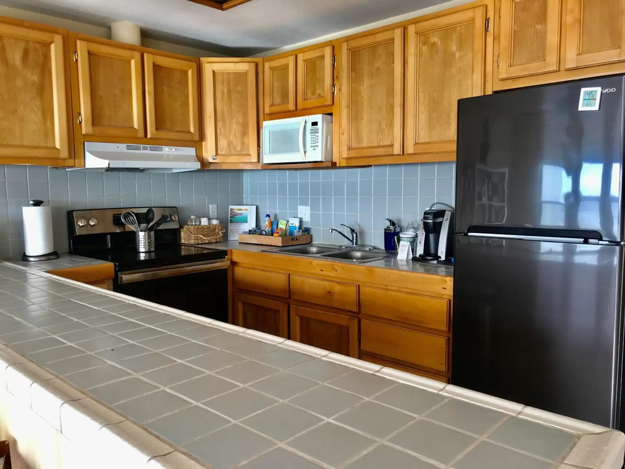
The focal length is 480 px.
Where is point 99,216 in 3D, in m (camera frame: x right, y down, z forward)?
(-1.39, -0.12, 3.15)

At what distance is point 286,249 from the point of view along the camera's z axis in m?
3.20

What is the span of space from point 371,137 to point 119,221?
1.76m

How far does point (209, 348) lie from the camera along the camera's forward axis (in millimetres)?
1027

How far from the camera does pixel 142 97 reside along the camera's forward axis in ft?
9.84

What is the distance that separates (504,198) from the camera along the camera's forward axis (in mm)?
1903

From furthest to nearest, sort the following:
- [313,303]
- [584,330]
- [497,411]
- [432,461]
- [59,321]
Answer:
[313,303], [584,330], [59,321], [497,411], [432,461]

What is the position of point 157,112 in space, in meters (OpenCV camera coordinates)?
(-0.99, -0.78, 3.09)

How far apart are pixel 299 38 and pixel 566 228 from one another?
2282 millimetres

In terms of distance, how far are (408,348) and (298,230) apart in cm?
144

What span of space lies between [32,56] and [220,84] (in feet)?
3.71

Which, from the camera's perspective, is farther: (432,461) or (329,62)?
(329,62)

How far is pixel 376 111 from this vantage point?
275 centimetres

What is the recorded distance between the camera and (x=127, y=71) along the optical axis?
9.64 feet

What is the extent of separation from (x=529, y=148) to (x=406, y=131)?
878 mm

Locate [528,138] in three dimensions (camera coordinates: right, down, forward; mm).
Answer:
(827, -367, 1843)

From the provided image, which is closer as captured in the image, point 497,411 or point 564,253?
point 497,411

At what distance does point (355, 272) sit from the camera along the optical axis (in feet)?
8.44

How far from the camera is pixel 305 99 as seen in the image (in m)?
3.07

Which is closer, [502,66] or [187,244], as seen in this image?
[502,66]

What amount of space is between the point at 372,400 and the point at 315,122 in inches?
92.9

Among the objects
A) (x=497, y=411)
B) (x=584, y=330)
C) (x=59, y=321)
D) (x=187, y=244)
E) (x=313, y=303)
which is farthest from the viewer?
(x=187, y=244)

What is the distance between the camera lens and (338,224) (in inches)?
133
